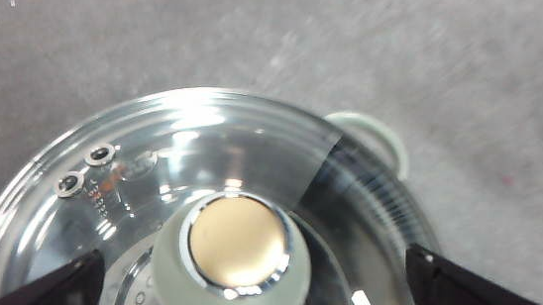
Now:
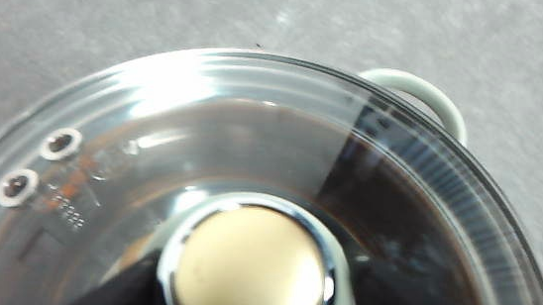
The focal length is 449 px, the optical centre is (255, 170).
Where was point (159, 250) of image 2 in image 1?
[182, 218]
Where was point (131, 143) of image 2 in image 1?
[153, 154]
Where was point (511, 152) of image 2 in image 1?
[456, 185]
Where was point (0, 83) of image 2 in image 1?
[35, 99]
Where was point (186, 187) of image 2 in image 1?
[190, 189]
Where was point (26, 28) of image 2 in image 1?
[59, 54]
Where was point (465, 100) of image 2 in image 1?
[421, 141]
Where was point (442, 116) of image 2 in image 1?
[387, 149]
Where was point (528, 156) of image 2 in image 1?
[470, 190]
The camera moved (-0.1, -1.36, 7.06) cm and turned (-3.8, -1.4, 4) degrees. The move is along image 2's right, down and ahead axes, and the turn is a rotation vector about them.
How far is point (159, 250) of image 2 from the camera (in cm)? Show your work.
Same point in image 1: (182, 218)
Lens distortion: small
Without the rotation = (182, 218) rotated by (3.8, 1.4, -4) degrees = (196, 192)
Parallax in y = 192 - 250 = -58 px
Pixels from centre = 192 - 170 = 22 px
Depth = (focal length × move down - pixels from centre × move ahead) / parallax = (449 × (-1.36) - 22 × 7.06) / (-58) = (-610.64 - 155.32) / (-58) = -765.96 / (-58) = 13.2 cm
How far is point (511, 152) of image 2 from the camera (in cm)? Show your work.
Same point in image 1: (456, 185)
Lens distortion: small
Without the rotation = (456, 185) rotated by (3.8, 1.4, -4) degrees = (469, 141)
Parallax in x = 469 - 511 = -42 px
Pixels from centre = 469 - 255 = 214 px
Depth = (focal length × move right - pixels from centre × move ahead) / parallax = (449 × (-0.1) - 214 × 7.06) / (-42) = (-44.9 - 1510.84) / (-42) = -1555.74 / (-42) = 37.0 cm
